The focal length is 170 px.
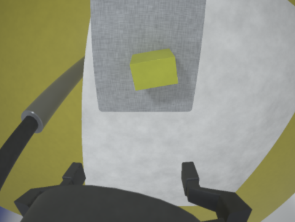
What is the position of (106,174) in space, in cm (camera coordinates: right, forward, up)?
(-16.1, 62.2, -24.3)

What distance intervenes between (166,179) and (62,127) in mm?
1320

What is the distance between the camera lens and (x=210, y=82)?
0.433 meters

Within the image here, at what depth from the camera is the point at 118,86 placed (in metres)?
0.435

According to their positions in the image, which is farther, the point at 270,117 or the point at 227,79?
the point at 270,117

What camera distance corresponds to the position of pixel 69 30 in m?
1.110

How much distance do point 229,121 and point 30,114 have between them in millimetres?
630

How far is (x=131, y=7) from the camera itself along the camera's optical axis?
33.3cm

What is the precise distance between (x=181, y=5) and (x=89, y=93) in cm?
31.9

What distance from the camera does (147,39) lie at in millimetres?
373

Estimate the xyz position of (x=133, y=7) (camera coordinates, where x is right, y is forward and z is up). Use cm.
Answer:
(-3.4, 33.2, 23.0)

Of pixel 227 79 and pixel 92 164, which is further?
pixel 92 164

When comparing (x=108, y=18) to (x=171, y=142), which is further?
(x=171, y=142)

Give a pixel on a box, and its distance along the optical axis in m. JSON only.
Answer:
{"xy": [154, 69], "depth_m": 0.324}

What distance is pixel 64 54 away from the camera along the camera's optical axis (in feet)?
3.956

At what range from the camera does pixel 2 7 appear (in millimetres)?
919

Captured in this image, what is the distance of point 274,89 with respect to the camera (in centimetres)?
44.3

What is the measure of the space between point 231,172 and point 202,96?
426 mm
